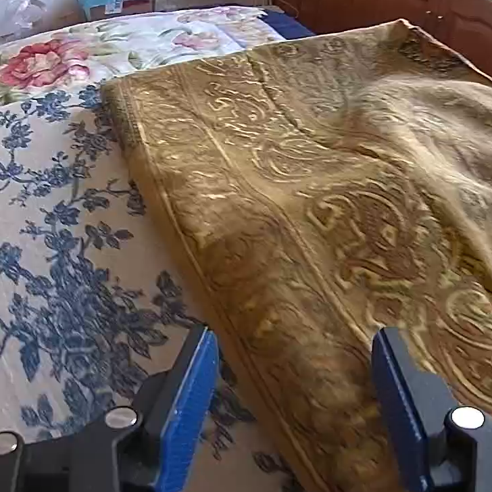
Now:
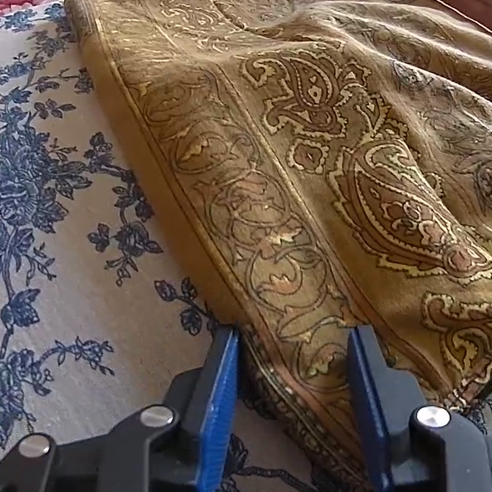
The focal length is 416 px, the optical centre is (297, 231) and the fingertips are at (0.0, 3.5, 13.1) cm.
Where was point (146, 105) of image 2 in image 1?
[208, 262]
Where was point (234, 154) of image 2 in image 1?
[307, 326]
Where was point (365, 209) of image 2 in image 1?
[454, 369]
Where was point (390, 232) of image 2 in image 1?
[482, 391]
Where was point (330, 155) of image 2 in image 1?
[412, 307]
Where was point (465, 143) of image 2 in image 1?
out of view
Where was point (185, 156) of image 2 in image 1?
[256, 333]
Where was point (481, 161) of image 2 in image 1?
out of view
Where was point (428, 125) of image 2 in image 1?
out of view
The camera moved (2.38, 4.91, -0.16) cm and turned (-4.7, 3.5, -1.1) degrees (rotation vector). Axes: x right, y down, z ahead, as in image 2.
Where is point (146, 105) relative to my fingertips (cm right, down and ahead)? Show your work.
Same point in image 1: (208, 262)
Lens distortion: too large to triangulate
Depth ≈ 15.9 cm
Right of the camera ≈ -6.2 cm
Down from the camera ≈ -5.2 cm
From the fingertips = (right, down, depth) − fingertips = (-6.2, -5.2, 15.9) − (0.0, 3.5, 13.1) = (-6.2, -8.7, 2.8) cm
Is that point where the fingertips would close? no
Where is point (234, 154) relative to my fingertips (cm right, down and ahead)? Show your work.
Same point in image 1: (307, 326)
Lens distortion: small
Without the rotation = (307, 326) rotated by (4.7, -3.5, 1.1) degrees = (280, 291)
Shift in y = 291 − 154 = 137 px
Pixels from centre = 291 − 231 = 60 px
Depth = (focal length × move down − pixels from centre × move ahead) / shift = (416 × 4.91 − 60 × (-0.16)) / 137 = (2042.56 − (-9.6)) / 137 = 2052.16 / 137 = 15.0 cm
Right of the camera = (x − centre x) × depth / focal length = (234 − 297) × 15.0 / 416 = -2.3 cm
Down from the camera = (y − centre y) × depth / focal length = (154 − 231) × 15.0 / 416 = -2.8 cm
From the fingertips = (right, down, depth) − fingertips = (-2.3, -2.8, 15.0) − (0.0, 3.5, 13.1) = (-2.3, -6.3, 1.9) cm
Is that point where the fingertips would close? no
